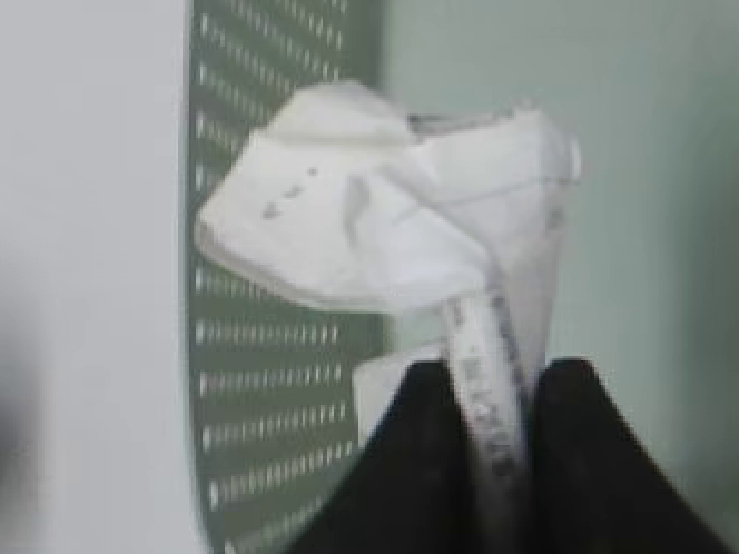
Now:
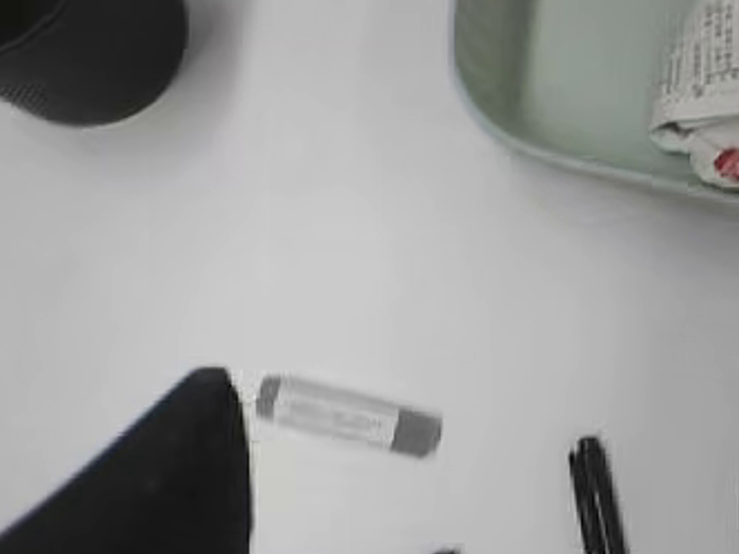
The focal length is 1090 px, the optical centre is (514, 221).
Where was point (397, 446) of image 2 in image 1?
out of view
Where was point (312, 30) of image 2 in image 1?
[124, 424]
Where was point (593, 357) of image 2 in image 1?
out of view
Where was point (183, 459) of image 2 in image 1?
on the gripper
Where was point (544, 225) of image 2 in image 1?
out of view
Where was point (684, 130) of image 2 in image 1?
hidden
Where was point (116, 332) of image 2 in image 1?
out of view
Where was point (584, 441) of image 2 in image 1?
out of view
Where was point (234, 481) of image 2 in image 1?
on the gripper
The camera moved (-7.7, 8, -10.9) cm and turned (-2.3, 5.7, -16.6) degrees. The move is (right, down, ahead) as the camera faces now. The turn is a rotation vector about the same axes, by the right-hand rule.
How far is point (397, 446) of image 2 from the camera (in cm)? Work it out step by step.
Same point in image 1: out of view, so can't triangulate
Depth by eye ≈ 39.3 cm
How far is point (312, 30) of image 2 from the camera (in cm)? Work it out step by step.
Same point in image 1: (124, 424)
Lens distortion: small
Without the rotation = (124, 424) rotated by (2.3, -5.7, 16.6) degrees = (-38, 247)
Parallax in x = -38 − 312 = -350 px
Pixels from centre = -38 − 514 = -552 px
Depth = (focal length × move right − pixels from centre × move ahead) ÷ parallax = (1090 × (-7.7) − (-552) × (-10.9)) ÷ (-350) = (-8393 − 6016.8) ÷ (-350) = -14409.8 ÷ (-350) = 41.2 cm
